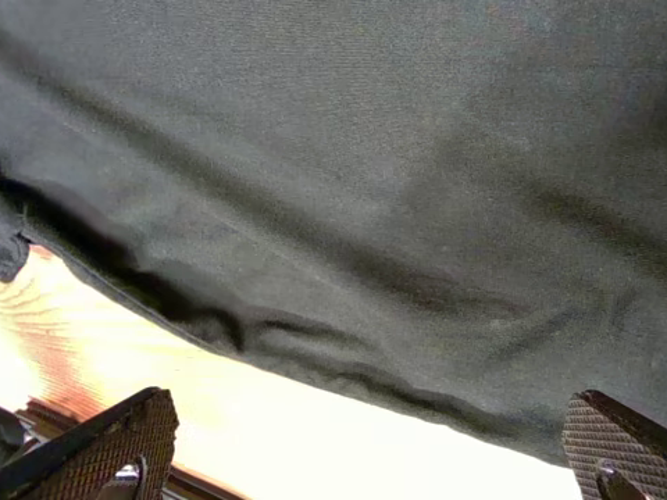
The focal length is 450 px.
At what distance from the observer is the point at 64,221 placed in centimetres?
30.9

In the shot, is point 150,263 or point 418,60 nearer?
point 418,60

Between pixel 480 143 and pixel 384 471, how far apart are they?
0.660 feet

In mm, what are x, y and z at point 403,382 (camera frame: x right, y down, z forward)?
(34, 63, 214)

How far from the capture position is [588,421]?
8.2cm

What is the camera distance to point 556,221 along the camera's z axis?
0.462 ft

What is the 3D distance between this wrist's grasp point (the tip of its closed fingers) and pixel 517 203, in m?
0.09

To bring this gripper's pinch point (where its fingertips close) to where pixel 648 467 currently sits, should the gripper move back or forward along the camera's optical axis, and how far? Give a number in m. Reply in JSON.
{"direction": "back", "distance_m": 0.030}

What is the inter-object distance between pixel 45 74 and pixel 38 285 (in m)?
0.21

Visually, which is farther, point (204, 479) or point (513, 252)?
point (204, 479)

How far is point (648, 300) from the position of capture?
0.14 metres

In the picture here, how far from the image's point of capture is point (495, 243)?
0.16 metres

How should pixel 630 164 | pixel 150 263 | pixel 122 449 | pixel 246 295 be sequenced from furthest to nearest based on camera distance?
1. pixel 150 263
2. pixel 246 295
3. pixel 630 164
4. pixel 122 449

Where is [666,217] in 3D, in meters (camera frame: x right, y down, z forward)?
(0.097, -0.010, 0.123)

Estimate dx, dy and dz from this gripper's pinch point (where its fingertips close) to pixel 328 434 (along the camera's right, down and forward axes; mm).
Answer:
(-10, 75, 175)

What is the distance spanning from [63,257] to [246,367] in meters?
0.15

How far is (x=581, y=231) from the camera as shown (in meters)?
0.14

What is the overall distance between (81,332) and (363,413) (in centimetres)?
26.7

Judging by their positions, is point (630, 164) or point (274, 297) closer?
point (630, 164)

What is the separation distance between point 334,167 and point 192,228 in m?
0.10

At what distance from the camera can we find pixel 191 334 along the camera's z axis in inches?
11.32

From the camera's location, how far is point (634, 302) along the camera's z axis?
139mm

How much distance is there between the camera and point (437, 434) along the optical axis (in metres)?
0.22

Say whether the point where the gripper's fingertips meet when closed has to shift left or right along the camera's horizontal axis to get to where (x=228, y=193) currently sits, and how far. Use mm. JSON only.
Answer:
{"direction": "left", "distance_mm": 56}

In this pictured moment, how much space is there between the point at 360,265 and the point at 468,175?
0.06 meters

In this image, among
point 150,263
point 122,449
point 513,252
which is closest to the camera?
point 122,449

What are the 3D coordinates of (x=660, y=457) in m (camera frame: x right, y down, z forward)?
(0.048, 0.030, 0.061)
